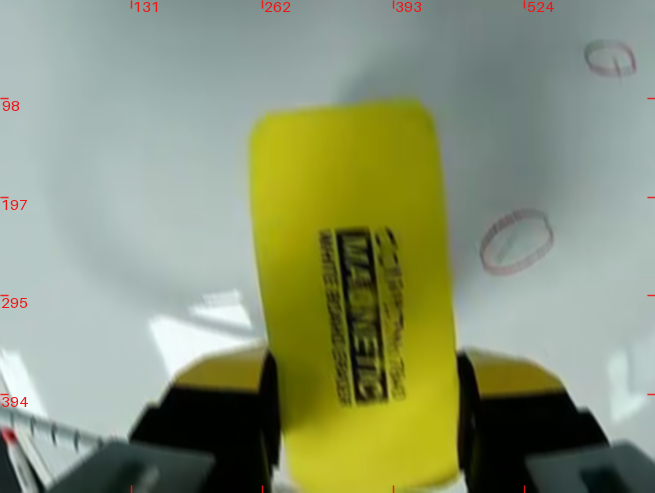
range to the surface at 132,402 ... 0.20 metres
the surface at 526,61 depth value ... 0.18 metres
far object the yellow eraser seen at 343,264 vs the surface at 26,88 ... the surface at 26,88
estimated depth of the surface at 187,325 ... 0.20 metres
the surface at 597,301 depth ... 0.19 metres
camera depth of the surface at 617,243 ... 0.19 metres
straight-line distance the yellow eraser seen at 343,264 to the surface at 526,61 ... 0.16 metres
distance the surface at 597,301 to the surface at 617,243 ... 0.03 metres
